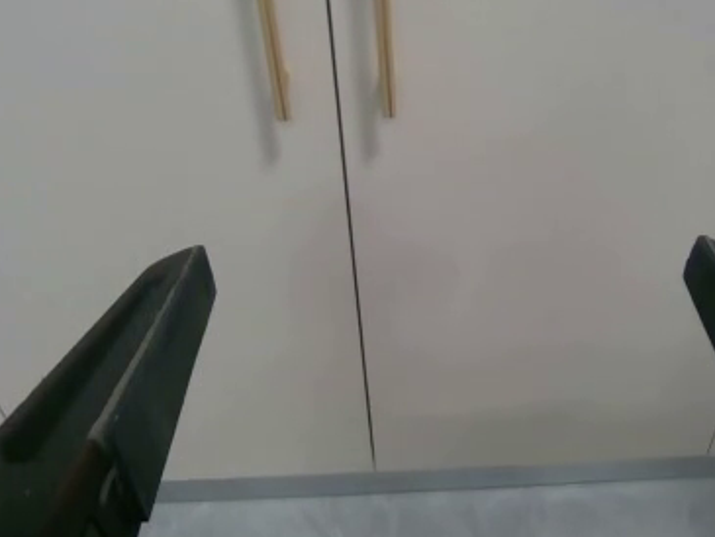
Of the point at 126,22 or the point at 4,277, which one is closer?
the point at 126,22

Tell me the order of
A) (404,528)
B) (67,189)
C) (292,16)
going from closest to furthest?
(292,16) < (67,189) < (404,528)

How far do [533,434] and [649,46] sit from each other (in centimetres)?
43.9

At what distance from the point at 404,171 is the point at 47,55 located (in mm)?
282

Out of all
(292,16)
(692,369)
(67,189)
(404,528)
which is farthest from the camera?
(404,528)

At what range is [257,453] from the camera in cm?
72.8

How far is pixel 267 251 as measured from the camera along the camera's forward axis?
0.578 m

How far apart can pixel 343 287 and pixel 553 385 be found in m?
0.262

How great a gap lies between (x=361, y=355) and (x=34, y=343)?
321 millimetres

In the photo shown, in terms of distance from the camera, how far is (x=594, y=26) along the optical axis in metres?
0.466

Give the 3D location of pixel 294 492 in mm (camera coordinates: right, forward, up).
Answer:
(-80, 808, -289)

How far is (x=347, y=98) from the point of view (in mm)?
500

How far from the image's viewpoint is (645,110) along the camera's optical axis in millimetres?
503

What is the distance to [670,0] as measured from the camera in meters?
0.455

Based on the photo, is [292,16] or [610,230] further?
[610,230]

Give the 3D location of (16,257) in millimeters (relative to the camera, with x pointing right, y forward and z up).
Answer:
(-302, 581, 9)

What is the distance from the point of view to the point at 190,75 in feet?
1.609

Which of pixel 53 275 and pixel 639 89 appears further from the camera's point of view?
pixel 53 275

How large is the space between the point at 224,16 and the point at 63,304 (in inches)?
12.38

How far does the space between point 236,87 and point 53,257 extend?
23.6 cm

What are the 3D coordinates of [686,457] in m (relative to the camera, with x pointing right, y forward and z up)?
(0.408, 0.742, -0.235)

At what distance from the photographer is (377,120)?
510 millimetres

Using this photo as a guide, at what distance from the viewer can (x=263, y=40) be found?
0.458m
